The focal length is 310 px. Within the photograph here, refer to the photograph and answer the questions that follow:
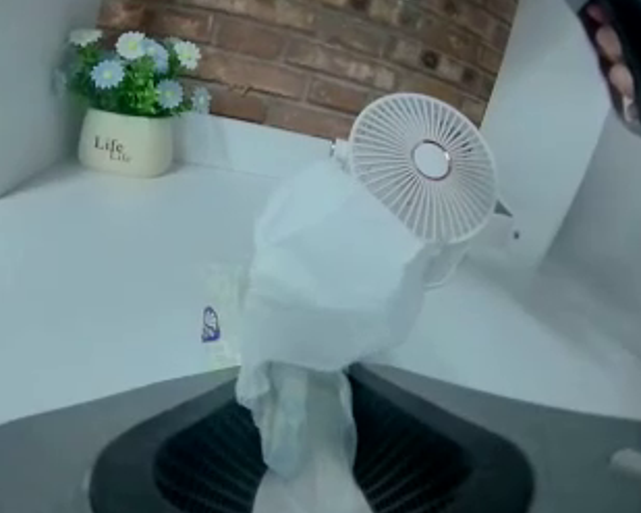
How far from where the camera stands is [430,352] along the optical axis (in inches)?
9.17

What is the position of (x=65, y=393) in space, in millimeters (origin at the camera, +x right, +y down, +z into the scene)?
(-129, 74, 131)

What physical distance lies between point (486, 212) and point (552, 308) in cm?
20.1

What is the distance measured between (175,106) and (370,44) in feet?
1.22

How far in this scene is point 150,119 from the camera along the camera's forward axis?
333 mm

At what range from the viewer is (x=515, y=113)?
1.558ft

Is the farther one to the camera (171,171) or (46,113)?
(171,171)

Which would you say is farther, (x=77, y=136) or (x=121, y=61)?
(x=77, y=136)

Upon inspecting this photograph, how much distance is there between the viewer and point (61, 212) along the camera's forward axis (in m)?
0.25

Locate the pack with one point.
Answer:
(330, 275)

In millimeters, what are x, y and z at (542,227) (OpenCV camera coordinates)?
(354, -38, 438)

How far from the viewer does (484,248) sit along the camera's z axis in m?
0.47

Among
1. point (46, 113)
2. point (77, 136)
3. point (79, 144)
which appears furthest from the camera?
point (77, 136)

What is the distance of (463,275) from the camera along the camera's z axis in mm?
367

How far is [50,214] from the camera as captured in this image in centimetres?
24.0

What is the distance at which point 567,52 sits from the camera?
0.36 m

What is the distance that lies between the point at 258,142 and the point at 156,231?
0.26 m

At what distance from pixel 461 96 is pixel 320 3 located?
0.35 m
